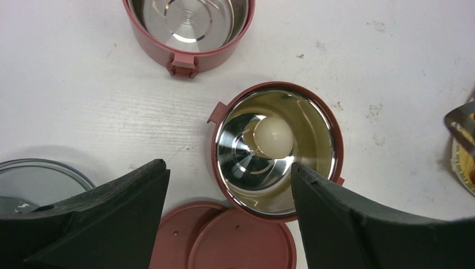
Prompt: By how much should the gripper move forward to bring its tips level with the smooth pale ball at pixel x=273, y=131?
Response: about 11.7 cm

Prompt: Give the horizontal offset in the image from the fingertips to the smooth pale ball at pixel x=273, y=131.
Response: 5.0 cm right

